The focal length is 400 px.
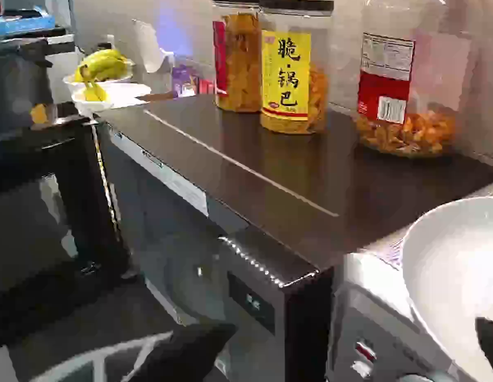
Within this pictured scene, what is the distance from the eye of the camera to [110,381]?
3.16 inches

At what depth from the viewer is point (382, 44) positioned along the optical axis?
42.9cm

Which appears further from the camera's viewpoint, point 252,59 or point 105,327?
point 105,327

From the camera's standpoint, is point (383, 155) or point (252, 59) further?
point (252, 59)

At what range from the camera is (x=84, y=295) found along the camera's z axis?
2.329 feet

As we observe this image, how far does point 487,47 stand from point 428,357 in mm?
449

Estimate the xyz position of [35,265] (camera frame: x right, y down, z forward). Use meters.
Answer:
(-0.334, 0.113, 0.658)

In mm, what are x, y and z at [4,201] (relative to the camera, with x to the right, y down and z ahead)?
(-344, 12, 596)

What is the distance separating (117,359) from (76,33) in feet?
7.315

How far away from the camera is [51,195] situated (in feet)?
2.115

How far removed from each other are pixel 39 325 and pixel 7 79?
38.81 inches

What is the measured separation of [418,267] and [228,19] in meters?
0.497

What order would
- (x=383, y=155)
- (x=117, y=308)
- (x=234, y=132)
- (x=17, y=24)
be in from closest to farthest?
1. (x=383, y=155)
2. (x=234, y=132)
3. (x=117, y=308)
4. (x=17, y=24)

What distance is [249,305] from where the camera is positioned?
0.320 m

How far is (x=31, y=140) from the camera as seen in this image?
59.1 cm

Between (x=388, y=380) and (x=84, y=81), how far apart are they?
1.258 metres

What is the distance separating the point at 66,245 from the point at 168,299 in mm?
189

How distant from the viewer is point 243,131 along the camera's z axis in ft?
1.862

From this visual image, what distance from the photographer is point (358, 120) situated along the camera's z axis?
1.623 ft

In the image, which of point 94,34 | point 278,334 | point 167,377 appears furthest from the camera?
point 94,34

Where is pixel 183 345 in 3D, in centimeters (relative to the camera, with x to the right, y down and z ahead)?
(-1.6, 3.6, 9.6)

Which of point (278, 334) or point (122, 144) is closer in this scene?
point (278, 334)

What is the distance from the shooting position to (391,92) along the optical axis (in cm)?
44.1
